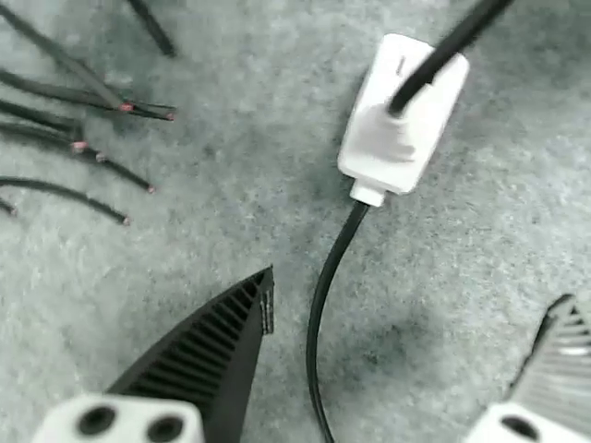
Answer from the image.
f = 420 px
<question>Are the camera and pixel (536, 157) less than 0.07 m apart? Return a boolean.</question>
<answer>False</answer>
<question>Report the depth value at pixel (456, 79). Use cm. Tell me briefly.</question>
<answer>The depth of pixel (456, 79) is 13.0 cm.</answer>
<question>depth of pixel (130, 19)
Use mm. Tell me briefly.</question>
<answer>Along the camera's viewing axis, pixel (130, 19) is 175 mm out.</answer>
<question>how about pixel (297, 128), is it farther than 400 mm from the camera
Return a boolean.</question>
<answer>False</answer>
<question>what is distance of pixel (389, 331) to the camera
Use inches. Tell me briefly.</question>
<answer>From the lens, pixel (389, 331) is about 6.5 in away.</answer>
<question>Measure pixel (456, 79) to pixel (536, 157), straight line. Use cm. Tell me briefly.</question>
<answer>Pixel (456, 79) and pixel (536, 157) sit about 4.5 cm from each other.</answer>
